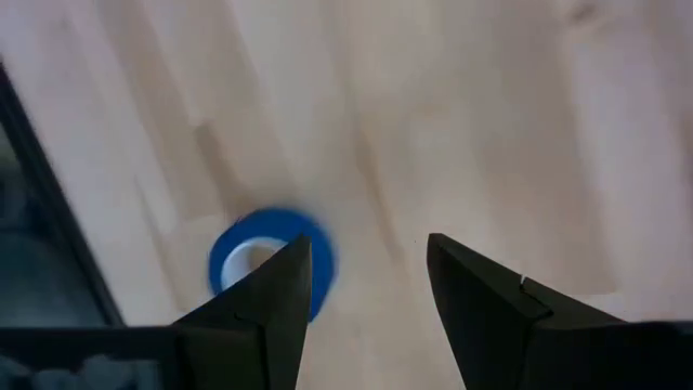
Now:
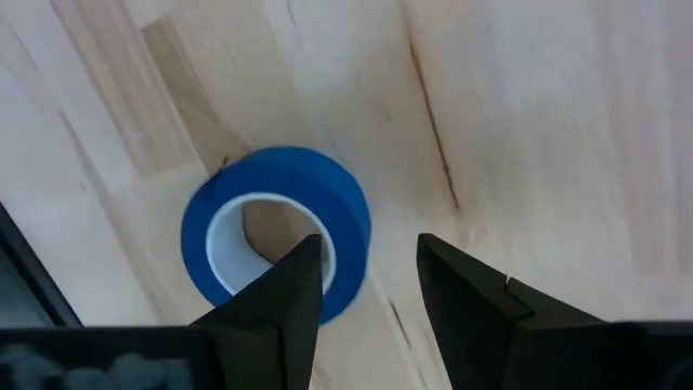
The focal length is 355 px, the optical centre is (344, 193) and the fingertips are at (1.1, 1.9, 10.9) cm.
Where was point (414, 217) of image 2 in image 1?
[367, 260]
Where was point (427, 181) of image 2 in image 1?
[375, 235]
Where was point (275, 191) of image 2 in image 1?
[272, 235]
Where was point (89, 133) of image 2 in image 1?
[150, 190]
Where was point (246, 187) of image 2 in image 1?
[254, 235]
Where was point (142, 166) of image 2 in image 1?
[184, 213]
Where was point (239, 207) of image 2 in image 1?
[249, 247]
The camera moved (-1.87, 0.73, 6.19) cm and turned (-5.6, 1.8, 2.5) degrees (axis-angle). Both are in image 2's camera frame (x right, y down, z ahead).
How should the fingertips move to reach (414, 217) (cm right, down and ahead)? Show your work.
Same point in image 1: (367, 260)
Lens distortion: small
Corrected for the turn = (367, 260) rotated by (5.6, -1.8, -2.5) degrees = (358, 224)
Shift in x = 358 − 414 = -56 px
Pixels from centre = 358 − 344 = 14 px
Depth = (focal length × move right − pixels from centre × move ahead) ÷ shift = (355 × (-1.87) − 14 × 6.19) ÷ (-56) = (-663.85 − 86.66) ÷ (-56) = -750.51 ÷ (-56) = 13.4 cm
Right of the camera = (x − centre x) × depth ÷ focal length = (414 − 344) × 13.4 ÷ 355 = 2.6 cm
Down from the camera = (y − centre y) × depth ÷ focal length = (217 − 193) × 13.4 ÷ 355 = 0.9 cm
Offset = (right, down, depth) − fingertips = (2.6, 0.9, 13.4) − (1.1, 1.9, 10.9) = (1.5, -1.0, 2.5) cm
Would the fingertips close on that exact spot? no
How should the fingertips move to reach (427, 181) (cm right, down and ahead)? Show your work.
Same point in image 1: (375, 235)
Lens distortion: small
Corrected for the turn = (375, 235) rotated by (5.6, -1.8, -2.5) degrees = (365, 199)
Shift in x = 365 − 427 = -62 px
Pixels from centre = 365 − 344 = 21 px
Depth = (focal length × move right − pixels from centre × move ahead) ÷ shift = (355 × (-1.87) − 21 × 6.19) ÷ (-62) = (-663.85 − 129.99) ÷ (-62) = -793.84 ÷ (-62) = 12.8 cm
Right of the camera = (x − centre x) × depth ÷ focal length = (427 − 344) × 12.8 ÷ 355 = 3.0 cm
Down from the camera = (y − centre y) × depth ÷ focal length = (181 − 193) × 12.8 ÷ 355 = -0.4 cm
Offset = (right, down, depth) − fingertips = (3.0, -0.4, 12.8) − (1.1, 1.9, 10.9) = (1.9, -2.3, 1.9) cm
Would the fingertips close on that exact spot? no
